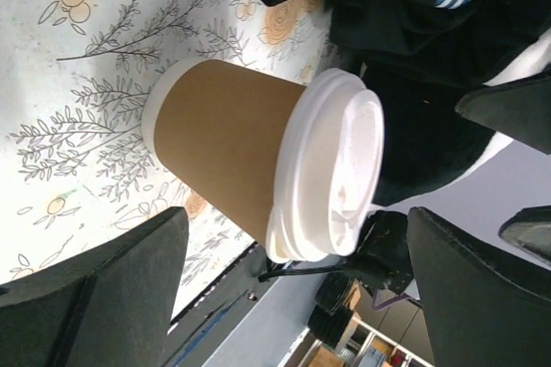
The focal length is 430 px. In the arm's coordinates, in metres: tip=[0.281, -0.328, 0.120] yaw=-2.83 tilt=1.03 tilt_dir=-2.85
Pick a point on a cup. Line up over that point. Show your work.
Cup: at (270, 142)
Spot straight below the gripper: (90, 100)
Error right in the picture ≈ 0.023 m
Error up in the picture ≈ -0.004 m
Picture right, in the arm's axes = (cos(yaw), sin(yaw)) = (cos(-2.83), sin(-2.83)) = (-0.952, -0.307)
Picture up, in the arm's axes = (-sin(yaw), cos(yaw)) = (0.307, -0.952)
Move = error right × picture right + error up × picture up = 0.023 × (-0.952, -0.307) + (-0.004) × (0.307, -0.952) = (-0.023, -0.003) m
Target = tip + move = (0.281, -0.328) + (-0.023, -0.003) = (0.258, -0.331) m
Distance to move = √((-0.023)² + (-0.003)²) = 0.023 m
Lined up to begin with (within 0.02 m)? 0.023 ≥ 0.02, so no
